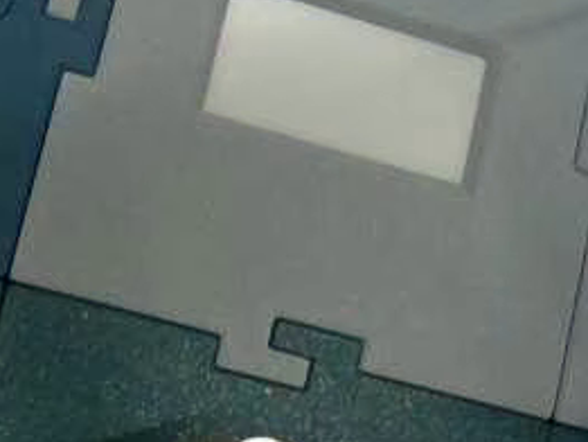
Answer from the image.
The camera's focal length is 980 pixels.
Is pixel x=73, y=118 more than 300 millimetres from where the picture was taken? Return a boolean.
False

Estimate the distance between the camera and pixel x=359, y=109. Roughly is fine.
Roughly 173 millimetres.

From where this photo was taken, how far away is pixel x=43, y=71? Roughly is fine.
Roughly 158 millimetres.

